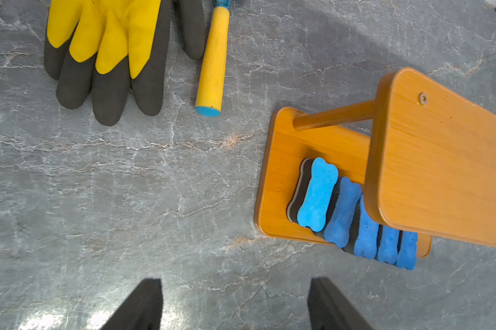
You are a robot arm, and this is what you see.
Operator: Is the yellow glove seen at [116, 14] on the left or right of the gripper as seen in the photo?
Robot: left
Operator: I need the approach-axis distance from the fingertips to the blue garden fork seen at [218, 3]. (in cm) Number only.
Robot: 22.9
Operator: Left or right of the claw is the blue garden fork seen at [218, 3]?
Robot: left
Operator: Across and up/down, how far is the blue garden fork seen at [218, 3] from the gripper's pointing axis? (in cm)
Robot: left by 1.2, up by 9.4
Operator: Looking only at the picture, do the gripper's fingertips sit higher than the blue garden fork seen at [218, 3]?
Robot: no
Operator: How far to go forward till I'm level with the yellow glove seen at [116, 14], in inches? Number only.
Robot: 6.9
